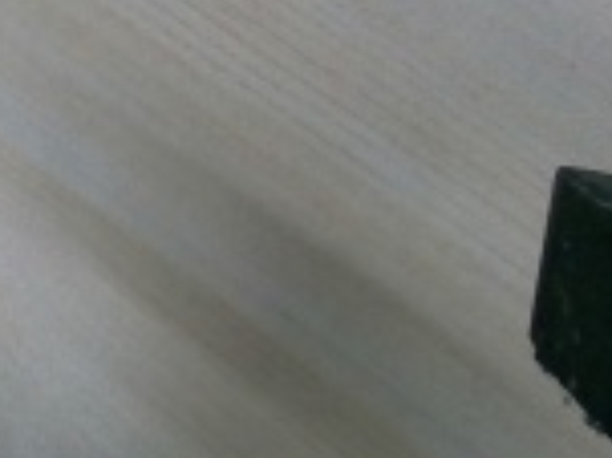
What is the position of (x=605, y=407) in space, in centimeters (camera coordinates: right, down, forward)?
(2.8, 1.7, 9.6)

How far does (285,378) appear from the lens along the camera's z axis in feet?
0.51

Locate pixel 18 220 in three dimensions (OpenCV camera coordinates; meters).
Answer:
(-0.050, -0.001, 0.149)

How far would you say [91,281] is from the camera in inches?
5.92

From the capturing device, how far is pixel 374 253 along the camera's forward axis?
15.4cm

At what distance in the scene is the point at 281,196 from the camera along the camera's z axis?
0.15 metres

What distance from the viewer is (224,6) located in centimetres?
14.8

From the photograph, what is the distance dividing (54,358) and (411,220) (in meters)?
0.07

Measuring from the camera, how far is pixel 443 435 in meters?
0.16

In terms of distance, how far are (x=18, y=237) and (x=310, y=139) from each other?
0.174 ft

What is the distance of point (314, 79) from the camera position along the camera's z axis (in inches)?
5.93

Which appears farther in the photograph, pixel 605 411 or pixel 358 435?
pixel 358 435

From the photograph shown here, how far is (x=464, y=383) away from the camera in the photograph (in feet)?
0.51

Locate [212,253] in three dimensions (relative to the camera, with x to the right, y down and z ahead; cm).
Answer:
(-1.6, 0.4, 15.2)

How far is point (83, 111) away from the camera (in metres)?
0.15

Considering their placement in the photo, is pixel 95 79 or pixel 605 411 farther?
pixel 95 79

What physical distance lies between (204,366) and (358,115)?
0.164 ft

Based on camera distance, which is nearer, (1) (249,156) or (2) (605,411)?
(2) (605,411)

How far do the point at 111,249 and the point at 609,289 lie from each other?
0.277 feet

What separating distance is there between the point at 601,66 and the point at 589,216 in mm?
68

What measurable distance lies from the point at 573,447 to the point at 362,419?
0.03 meters
